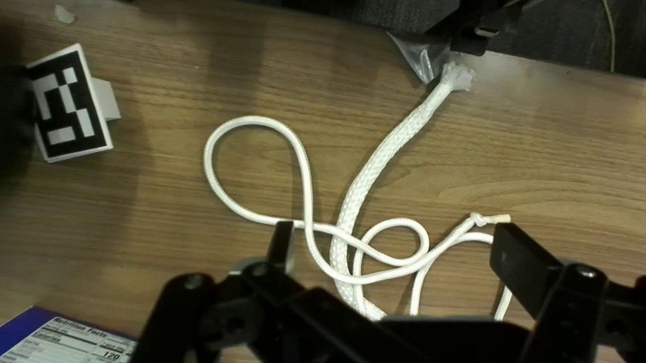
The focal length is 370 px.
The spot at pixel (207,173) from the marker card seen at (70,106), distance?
The distance is about 9.9 cm.
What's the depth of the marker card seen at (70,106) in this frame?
Around 25.1 cm.
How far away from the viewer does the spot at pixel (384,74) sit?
It's about 27.5 cm away.
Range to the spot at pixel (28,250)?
Somewhere near 28.6 cm.
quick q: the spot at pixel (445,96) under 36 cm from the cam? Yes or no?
Yes.
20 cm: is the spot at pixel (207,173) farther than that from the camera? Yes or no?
Yes.
